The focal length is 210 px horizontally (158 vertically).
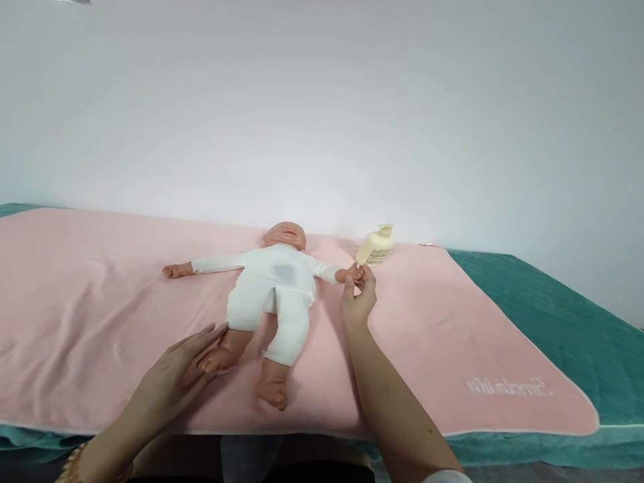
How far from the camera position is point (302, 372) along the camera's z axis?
32.3 centimetres

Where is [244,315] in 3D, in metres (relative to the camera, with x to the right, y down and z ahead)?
(-0.111, 0.142, 0.297)

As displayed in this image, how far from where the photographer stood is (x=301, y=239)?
531 millimetres

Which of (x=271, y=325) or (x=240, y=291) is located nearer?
(x=240, y=291)

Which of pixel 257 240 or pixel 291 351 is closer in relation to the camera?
pixel 291 351

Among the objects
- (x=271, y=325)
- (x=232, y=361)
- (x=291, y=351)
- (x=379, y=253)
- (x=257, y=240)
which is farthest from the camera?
(x=257, y=240)

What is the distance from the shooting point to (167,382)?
22.1 centimetres

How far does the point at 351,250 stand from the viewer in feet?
2.15

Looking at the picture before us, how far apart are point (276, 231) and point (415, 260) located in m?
0.43

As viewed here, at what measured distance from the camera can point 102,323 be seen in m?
0.32

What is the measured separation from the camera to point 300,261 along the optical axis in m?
0.48

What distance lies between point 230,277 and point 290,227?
0.21 meters

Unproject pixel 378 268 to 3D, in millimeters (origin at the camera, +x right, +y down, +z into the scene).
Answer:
(155, 99, 606)

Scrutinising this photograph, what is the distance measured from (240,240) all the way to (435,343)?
1.790 ft

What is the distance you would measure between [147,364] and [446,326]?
21.12 inches

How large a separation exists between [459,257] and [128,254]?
991mm

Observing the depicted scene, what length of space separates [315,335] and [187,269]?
318mm

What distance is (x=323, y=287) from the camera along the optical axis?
49.7cm

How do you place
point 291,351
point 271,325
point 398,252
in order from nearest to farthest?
point 291,351 → point 271,325 → point 398,252

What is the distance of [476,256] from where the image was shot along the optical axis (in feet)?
2.70

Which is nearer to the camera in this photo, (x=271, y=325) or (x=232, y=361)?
(x=232, y=361)

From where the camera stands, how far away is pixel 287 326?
348mm

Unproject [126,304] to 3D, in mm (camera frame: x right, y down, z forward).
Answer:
(-360, 153, 359)
